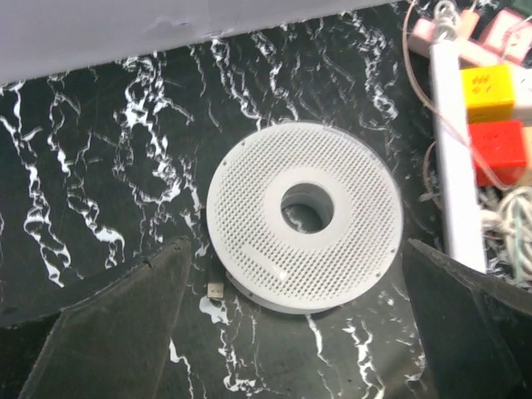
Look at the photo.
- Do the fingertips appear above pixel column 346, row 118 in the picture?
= no
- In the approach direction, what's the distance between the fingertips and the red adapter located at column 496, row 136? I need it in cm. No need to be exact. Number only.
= 24
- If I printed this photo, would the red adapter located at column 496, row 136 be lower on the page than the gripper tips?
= no
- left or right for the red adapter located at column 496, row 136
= right
